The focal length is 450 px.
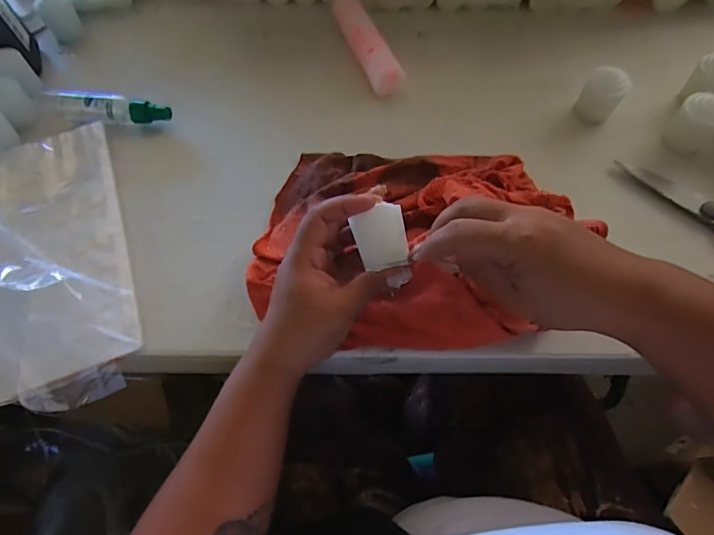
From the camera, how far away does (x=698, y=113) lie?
1.345 ft

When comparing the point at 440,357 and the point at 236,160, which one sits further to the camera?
the point at 236,160

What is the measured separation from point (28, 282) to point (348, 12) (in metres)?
0.42

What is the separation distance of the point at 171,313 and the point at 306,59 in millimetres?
335

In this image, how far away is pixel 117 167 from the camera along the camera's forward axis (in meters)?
0.45

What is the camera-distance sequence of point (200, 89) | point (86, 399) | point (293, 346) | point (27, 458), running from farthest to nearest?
1. point (27, 458)
2. point (200, 89)
3. point (86, 399)
4. point (293, 346)

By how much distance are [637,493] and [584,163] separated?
0.58 meters

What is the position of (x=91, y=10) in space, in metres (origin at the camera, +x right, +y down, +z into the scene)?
(-0.331, -0.319, 0.561)

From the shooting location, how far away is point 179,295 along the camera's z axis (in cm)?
38.2

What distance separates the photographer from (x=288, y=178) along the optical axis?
1.433ft

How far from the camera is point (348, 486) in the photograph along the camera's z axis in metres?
0.44

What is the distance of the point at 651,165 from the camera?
1.404 ft

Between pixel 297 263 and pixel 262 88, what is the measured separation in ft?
0.95

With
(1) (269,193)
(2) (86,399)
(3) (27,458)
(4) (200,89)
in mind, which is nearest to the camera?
(2) (86,399)

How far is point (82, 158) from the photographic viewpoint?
0.45 m

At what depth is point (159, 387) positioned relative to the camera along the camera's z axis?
0.88 m

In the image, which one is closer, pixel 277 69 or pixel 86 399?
pixel 86 399

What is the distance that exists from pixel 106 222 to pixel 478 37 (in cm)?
45.3

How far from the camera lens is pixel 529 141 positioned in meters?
0.45

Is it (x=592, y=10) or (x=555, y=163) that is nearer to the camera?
(x=555, y=163)

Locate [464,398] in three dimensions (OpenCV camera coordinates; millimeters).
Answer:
(117, 144, 487)

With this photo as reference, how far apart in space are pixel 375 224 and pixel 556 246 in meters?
0.12

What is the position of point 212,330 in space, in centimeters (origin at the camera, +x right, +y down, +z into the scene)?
(-11.9, 5.2, 36.7)
